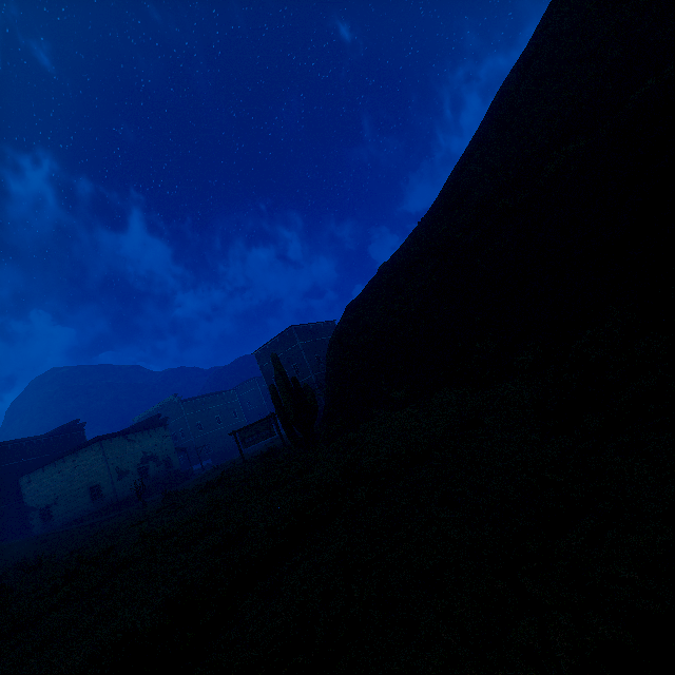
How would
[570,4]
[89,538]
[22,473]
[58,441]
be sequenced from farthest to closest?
[58,441] → [22,473] → [89,538] → [570,4]

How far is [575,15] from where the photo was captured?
11.0 metres

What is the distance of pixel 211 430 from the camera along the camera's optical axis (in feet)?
189

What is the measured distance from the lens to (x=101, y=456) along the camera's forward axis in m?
33.2

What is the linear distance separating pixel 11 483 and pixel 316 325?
36.1 metres

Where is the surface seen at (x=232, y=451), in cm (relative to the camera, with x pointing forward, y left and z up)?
(5928, 1843, -2010)

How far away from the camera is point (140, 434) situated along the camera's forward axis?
126 feet

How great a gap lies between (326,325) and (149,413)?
125 ft

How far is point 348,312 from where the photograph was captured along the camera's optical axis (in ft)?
55.6

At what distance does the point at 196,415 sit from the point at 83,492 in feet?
77.6

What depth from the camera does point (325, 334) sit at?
4275 cm

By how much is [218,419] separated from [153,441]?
74.6 feet

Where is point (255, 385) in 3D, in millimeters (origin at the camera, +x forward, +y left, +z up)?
(78250, 18951, -11126)

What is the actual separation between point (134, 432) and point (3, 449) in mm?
12776

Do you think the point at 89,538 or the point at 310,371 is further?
the point at 310,371

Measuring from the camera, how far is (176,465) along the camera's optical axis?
41.7 meters

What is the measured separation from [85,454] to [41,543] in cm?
1406

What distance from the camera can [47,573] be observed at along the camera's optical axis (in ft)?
33.0

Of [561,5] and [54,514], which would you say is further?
[54,514]

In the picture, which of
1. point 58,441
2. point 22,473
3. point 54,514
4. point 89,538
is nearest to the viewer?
point 89,538

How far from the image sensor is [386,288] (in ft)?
50.1

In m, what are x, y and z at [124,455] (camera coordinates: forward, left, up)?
(35.34, 22.26, -12.32)

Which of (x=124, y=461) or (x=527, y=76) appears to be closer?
(x=527, y=76)
